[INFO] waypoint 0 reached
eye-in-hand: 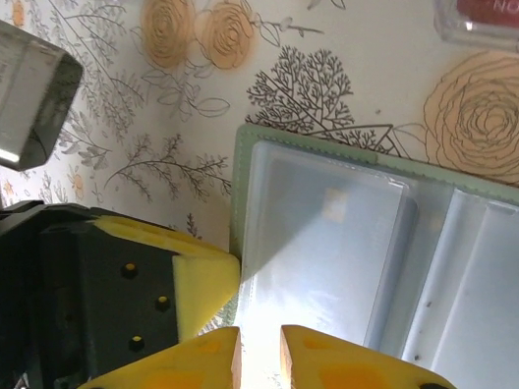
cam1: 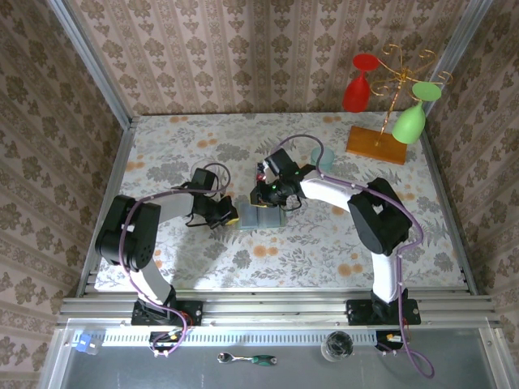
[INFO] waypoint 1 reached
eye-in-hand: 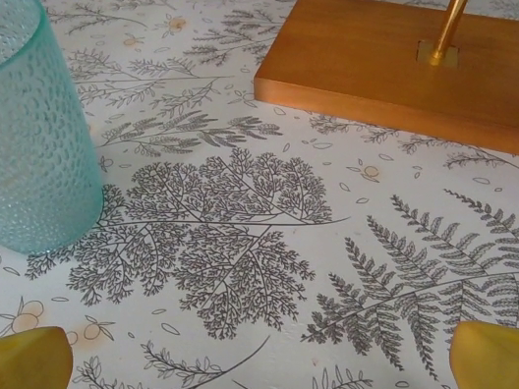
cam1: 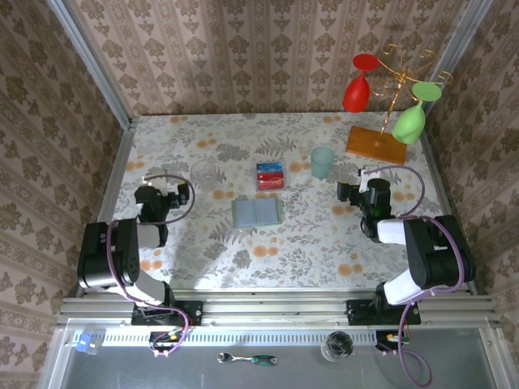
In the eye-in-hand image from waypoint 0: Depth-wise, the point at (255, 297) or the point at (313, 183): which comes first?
The point at (313, 183).
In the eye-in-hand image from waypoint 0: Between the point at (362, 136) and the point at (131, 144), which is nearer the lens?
The point at (362, 136).
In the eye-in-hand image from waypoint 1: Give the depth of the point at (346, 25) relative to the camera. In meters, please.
Roughly 0.273 meters.
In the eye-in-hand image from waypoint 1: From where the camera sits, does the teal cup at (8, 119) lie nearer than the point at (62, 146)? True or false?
True.
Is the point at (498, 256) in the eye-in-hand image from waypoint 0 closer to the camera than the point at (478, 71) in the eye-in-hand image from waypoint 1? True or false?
True.
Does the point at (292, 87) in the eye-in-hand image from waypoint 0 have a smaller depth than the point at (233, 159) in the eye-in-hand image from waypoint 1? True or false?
True.
